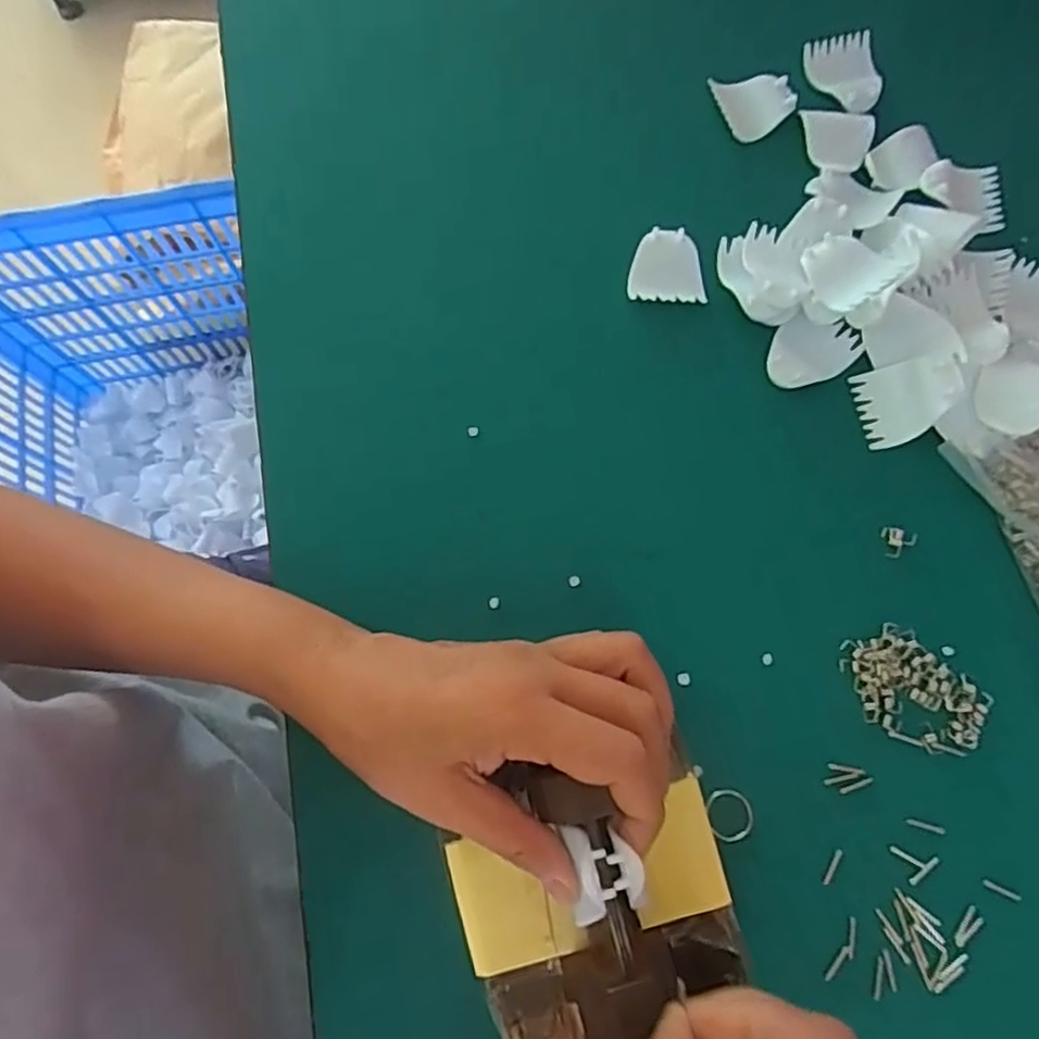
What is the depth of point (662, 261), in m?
0.379
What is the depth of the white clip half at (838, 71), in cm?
41.8
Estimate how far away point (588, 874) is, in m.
0.253
